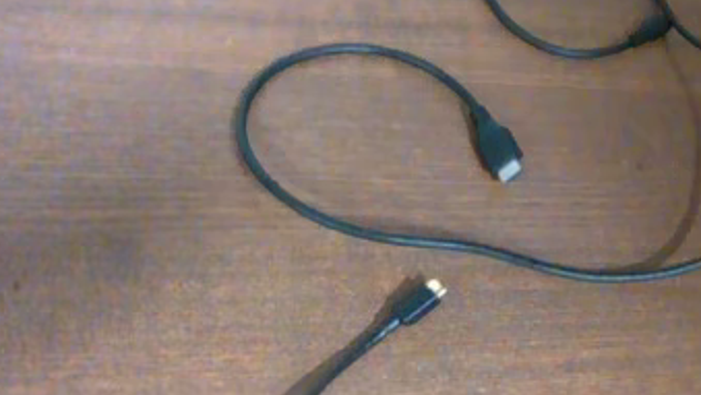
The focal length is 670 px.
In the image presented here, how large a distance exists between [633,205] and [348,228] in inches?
6.88

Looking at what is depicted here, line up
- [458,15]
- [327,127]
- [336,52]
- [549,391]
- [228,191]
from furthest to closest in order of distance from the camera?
[458,15] > [336,52] > [327,127] > [228,191] > [549,391]

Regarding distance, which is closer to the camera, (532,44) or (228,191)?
(228,191)

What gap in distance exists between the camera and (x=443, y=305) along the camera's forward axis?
0.343 metres

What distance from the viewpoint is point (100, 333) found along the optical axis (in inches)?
12.68

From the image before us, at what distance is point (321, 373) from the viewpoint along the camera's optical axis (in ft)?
1.053

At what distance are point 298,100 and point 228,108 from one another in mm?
39

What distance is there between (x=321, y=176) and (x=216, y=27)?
119 mm

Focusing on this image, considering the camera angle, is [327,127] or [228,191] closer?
[228,191]

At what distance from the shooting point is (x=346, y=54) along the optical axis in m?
0.423

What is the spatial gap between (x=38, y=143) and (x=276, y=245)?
0.429 ft

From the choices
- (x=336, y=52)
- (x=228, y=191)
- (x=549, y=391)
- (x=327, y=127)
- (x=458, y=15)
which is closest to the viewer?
(x=549, y=391)

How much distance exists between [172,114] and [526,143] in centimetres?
20.4

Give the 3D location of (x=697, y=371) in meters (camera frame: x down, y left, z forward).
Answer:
(0.094, -0.188, 0.336)

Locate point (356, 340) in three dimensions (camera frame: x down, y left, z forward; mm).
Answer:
(70, -4, 331)

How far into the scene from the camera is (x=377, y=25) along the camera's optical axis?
43.8cm

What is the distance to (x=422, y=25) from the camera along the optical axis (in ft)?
1.453

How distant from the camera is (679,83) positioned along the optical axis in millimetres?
445

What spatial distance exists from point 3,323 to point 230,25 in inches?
8.11

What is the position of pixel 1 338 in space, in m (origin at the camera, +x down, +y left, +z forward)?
(0.062, 0.150, 0.318)

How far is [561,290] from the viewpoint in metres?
0.354

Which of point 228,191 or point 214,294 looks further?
point 228,191

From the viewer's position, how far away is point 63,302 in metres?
0.328
